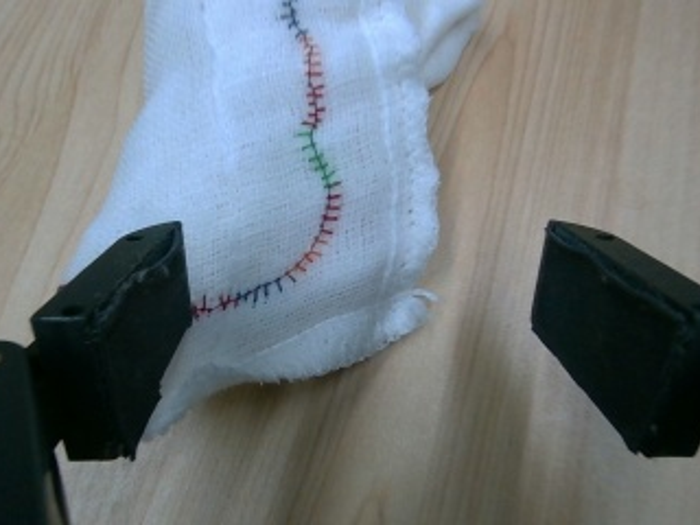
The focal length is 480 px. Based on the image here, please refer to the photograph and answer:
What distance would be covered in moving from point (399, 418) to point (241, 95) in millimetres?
84

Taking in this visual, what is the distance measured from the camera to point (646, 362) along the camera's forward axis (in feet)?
0.24

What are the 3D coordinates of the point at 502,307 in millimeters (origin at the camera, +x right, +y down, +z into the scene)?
(39, 11, 123)

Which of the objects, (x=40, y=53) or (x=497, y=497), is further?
(x=40, y=53)

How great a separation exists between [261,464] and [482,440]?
5.2 cm

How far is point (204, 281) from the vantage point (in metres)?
0.09

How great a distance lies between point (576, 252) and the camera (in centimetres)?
8.6

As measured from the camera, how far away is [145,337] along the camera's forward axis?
7.7 centimetres

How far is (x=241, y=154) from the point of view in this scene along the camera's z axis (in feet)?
0.35

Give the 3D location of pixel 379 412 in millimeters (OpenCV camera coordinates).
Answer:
(7, 36, 114)

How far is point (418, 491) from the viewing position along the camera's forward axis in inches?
4.22

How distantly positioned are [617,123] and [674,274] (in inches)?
3.32

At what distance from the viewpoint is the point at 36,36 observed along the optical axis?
0.17 metres

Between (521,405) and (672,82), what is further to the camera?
(672,82)

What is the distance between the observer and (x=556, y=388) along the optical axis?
0.12 metres

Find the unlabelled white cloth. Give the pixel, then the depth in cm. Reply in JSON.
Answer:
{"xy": [305, 197], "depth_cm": 10.8}

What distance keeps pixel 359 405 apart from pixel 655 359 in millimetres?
64

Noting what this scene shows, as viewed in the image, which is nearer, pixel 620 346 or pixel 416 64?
pixel 620 346
